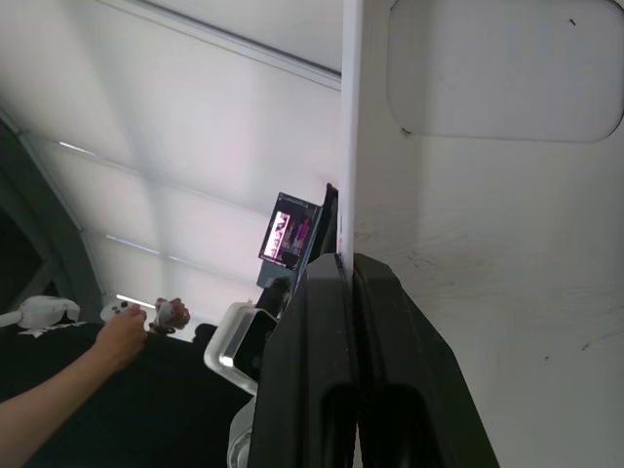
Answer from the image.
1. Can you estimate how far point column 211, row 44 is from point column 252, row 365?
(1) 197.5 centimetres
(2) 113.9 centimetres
2
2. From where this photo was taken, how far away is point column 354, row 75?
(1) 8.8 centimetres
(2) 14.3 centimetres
1
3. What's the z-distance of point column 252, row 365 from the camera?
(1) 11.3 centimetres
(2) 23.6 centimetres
2
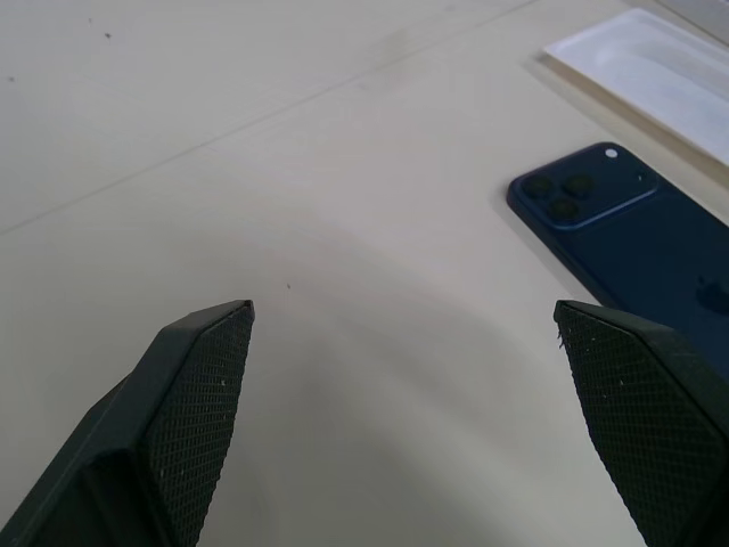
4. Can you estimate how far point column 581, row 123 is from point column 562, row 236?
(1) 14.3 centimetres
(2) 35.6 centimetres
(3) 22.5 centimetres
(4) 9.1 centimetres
4
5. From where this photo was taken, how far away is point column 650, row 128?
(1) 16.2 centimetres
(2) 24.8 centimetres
2
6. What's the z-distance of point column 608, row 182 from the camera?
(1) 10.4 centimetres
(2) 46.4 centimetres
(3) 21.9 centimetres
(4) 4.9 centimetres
3
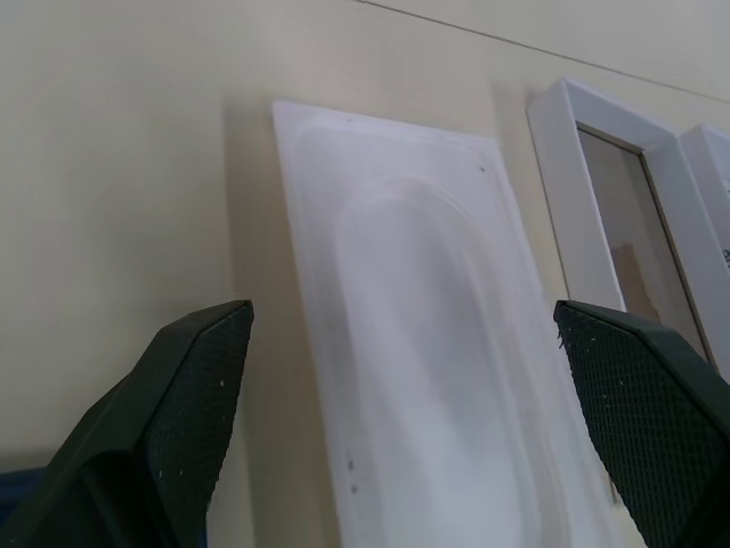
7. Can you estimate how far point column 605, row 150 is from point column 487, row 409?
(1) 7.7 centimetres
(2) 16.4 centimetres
2
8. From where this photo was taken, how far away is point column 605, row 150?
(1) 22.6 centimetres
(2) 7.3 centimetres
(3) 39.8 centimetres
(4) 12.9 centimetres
1
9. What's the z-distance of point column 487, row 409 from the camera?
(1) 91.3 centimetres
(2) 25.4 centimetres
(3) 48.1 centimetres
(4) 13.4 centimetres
4
